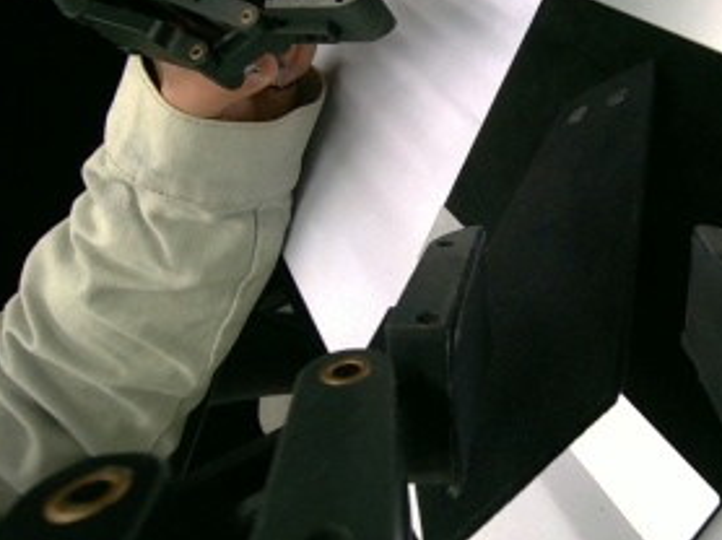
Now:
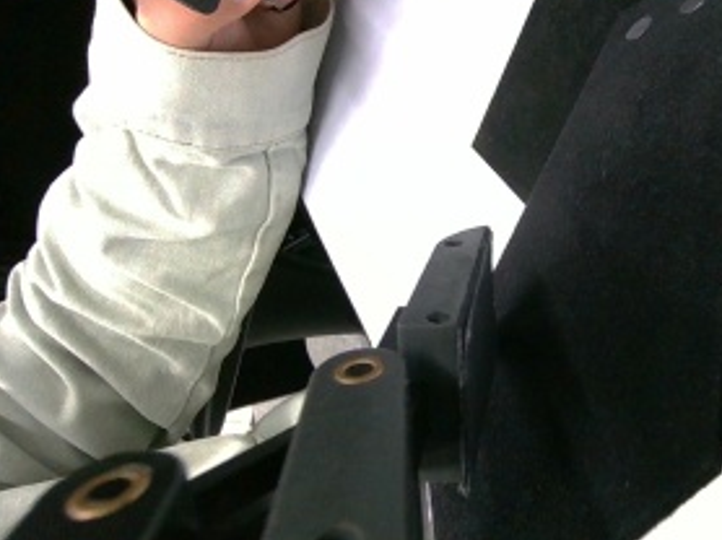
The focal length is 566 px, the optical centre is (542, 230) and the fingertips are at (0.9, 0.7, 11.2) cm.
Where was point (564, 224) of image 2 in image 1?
[518, 257]
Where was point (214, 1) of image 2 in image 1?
[240, 80]
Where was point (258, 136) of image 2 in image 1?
[251, 195]
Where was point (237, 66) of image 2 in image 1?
[243, 133]
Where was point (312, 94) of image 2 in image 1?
[301, 161]
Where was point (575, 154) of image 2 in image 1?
[527, 207]
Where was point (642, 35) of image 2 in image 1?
[580, 119]
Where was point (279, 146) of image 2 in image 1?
[268, 205]
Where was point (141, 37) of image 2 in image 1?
[163, 107]
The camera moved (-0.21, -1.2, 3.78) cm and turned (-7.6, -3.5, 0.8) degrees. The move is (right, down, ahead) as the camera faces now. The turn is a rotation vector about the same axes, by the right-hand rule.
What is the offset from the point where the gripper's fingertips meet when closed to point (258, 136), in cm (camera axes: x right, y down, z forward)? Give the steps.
In image 1: (251, 195)
Lens distortion: small
With the camera's turn undone = (251, 195) rotated by (7.6, 3.5, -0.8) degrees = (288, 125)
Shift in x = 288 - 258 = 30 px
Pixels from centre = 288 - 542 = -254 px
Depth = (focal length * move right - pixels from centre * move ahead) / shift = (566 * (-0.21) - (-254) * 3.78) / 30 = (-118.86 - (-960.12)) / 30 = 841.26 / 30 = 28.0 cm
Right of the camera = (x - centre x) * depth / focal length = (258 - 542) * 28.0 / 566 = -14.0 cm
Down from the camera = (y - centre y) * depth / focal length = (136 - 230) * 28.0 / 566 = -4.7 cm
Offset = (right, down, depth) - fingertips = (-14.0, -4.7, 28.0) - (0.9, 0.7, 11.2) = (-14.9, -5.4, 16.8) cm
Between the fingers? no
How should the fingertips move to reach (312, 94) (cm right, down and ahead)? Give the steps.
In image 1: (301, 161)
Lens distortion: small
With the camera's turn undone = (301, 161) rotated by (7.6, 3.5, -0.8) degrees = (334, 89)
Shift in x = 334 - 312 = 22 px
Pixels from centre = 334 - 542 = -208 px
Depth = (focal length * move right - pixels from centre * move ahead) / shift = (566 * (-0.21) - (-208) * 3.78) / 22 = (-118.86 - (-786.24)) / 22 = 667.38 / 22 = 30.3 cm
Right of the camera = (x - centre x) * depth / focal length = (312 - 542) * 30.3 / 566 = -12.3 cm
Down from the camera = (y - centre y) * depth / focal length = (94 - 230) * 30.3 / 566 = -7.3 cm
Offset = (right, down, depth) - fingertips = (-12.3, -7.3, 30.3) - (0.9, 0.7, 11.2) = (-13.2, -8.0, 19.1) cm
Between the fingers? no
